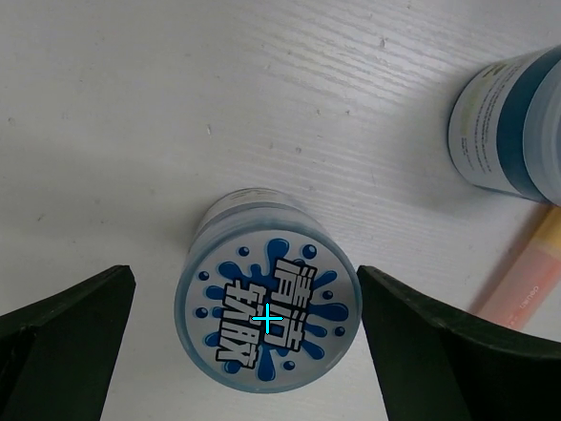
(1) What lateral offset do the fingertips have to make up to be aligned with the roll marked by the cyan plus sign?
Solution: right 0.3 inches
